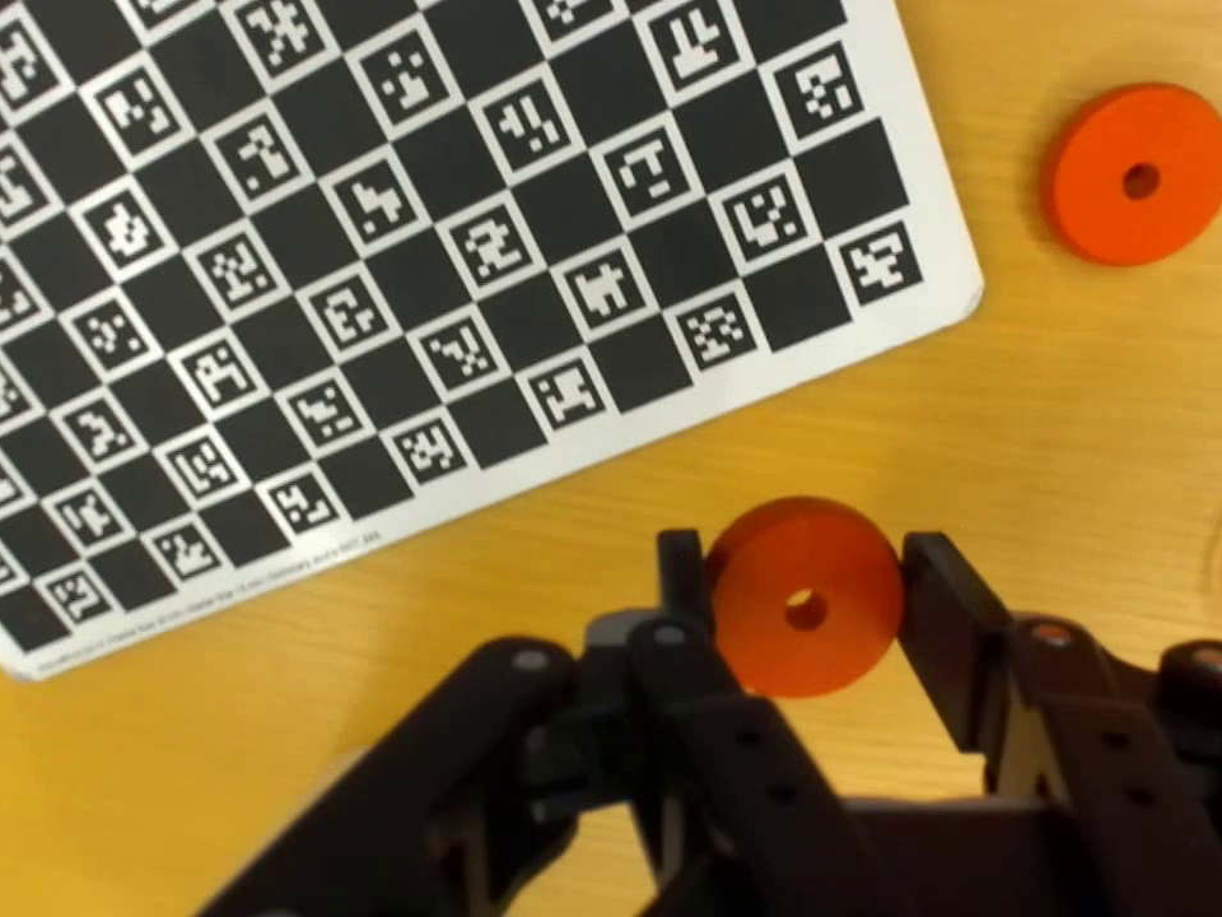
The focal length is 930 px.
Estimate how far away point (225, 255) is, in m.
0.225
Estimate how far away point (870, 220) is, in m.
0.208
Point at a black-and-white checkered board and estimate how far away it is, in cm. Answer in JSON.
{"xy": [290, 265], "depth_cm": 22.5}
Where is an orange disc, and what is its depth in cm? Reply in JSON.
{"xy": [1138, 173], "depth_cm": 20.1}
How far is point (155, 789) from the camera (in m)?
0.305
